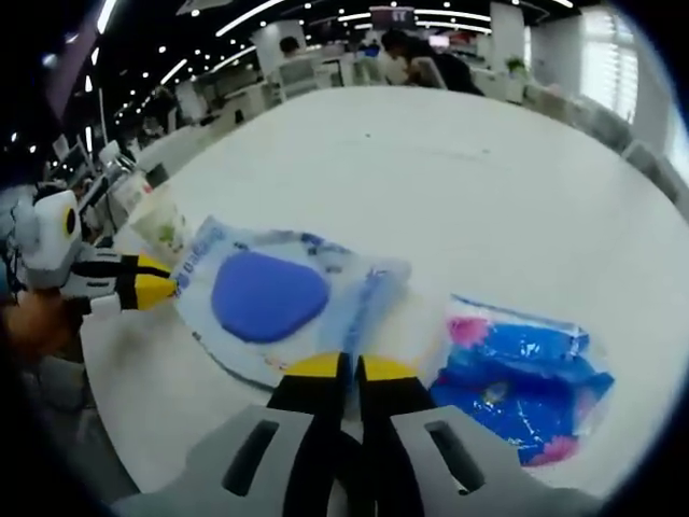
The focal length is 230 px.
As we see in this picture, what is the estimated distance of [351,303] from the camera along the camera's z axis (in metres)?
0.149

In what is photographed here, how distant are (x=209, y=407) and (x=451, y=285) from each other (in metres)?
0.204

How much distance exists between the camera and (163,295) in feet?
0.506

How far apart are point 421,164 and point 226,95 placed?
5.338 m

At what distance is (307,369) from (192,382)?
0.123 m

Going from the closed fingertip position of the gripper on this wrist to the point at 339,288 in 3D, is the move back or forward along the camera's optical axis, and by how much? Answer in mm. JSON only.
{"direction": "forward", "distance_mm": 33}

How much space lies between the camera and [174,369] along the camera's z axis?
136mm

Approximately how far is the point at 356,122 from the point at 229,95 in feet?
15.923

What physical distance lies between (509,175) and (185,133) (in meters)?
2.192

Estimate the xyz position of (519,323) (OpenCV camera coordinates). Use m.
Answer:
(0.121, 0.050, 0.124)

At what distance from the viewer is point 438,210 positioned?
0.692 feet

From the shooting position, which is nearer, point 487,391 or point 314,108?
point 487,391

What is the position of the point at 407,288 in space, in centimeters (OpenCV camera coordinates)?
(4.3, 2.5, 16.3)

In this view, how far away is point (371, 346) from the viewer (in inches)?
5.43

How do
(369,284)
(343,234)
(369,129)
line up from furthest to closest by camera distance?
(369,129), (343,234), (369,284)

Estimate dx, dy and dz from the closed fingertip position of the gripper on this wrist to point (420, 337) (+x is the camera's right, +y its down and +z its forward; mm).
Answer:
(35, -1, 9)

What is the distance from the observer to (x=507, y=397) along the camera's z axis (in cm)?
8.6

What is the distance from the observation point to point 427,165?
10.61 inches

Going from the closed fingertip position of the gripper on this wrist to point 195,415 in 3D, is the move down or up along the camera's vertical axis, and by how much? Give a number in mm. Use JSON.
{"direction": "down", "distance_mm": 67}

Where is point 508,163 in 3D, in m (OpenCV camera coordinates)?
(0.238, -0.136, 0.261)

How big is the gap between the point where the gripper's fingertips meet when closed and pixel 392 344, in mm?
20

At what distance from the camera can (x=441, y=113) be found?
16.78 inches

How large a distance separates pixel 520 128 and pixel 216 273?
64.4cm

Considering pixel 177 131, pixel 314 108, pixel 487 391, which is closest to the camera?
pixel 487 391

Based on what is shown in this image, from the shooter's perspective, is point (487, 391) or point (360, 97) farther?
point (360, 97)

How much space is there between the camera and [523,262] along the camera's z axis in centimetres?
15.6

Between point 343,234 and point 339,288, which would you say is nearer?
point 339,288
